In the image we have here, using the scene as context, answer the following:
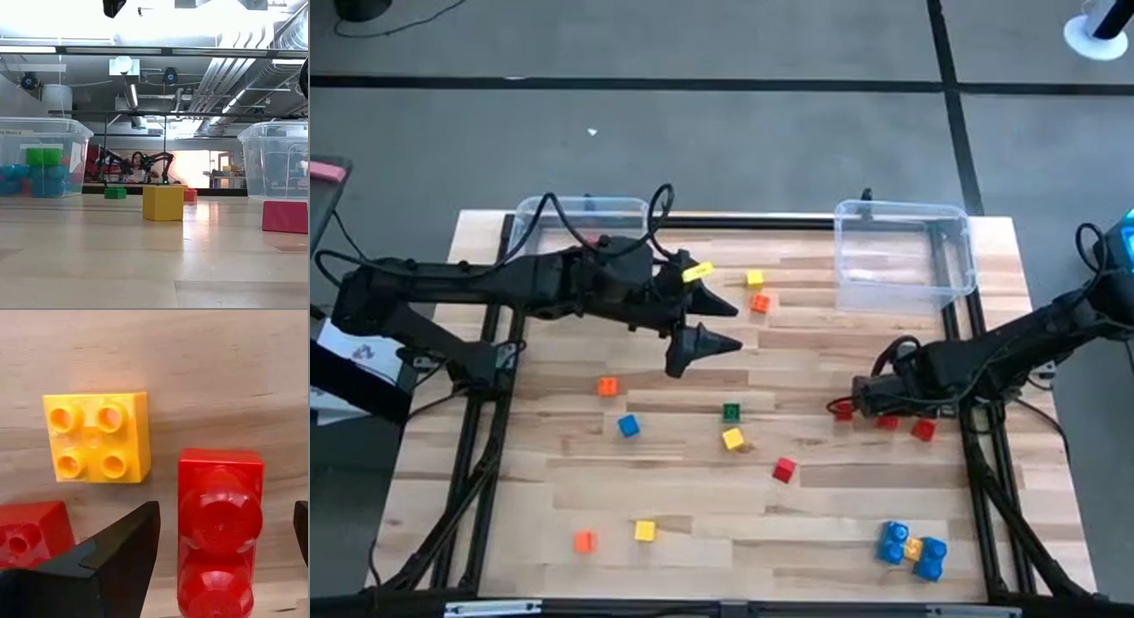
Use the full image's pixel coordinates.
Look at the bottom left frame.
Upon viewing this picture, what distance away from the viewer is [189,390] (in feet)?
0.366

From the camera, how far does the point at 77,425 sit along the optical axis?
0.327 feet

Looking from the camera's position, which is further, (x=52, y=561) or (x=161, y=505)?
(x=161, y=505)

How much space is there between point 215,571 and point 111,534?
0.035 meters

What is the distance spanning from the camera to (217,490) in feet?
0.268

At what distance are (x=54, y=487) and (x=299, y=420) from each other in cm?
11.3

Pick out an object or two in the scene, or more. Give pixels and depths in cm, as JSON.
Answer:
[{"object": "red oblong brick", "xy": [219, 527], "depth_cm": 8.2}, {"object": "yellow square brick", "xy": [96, 437], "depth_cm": 10.0}, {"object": "small red brick", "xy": [15, 534], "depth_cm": 11.9}]

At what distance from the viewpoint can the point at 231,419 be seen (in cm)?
11.0

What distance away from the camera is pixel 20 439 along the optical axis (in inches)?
5.33

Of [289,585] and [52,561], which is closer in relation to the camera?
[52,561]

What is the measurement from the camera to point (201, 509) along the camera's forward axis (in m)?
0.082

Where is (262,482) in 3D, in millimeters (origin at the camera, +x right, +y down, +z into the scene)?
(38, 7, 93)

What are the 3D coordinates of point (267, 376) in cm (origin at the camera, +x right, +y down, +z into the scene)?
(4.4, -3.4, 10.3)

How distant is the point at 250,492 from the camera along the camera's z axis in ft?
0.270

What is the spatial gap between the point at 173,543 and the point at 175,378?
75mm

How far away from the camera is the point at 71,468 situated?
106 mm

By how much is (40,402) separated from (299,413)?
108mm

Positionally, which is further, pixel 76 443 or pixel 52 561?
pixel 76 443
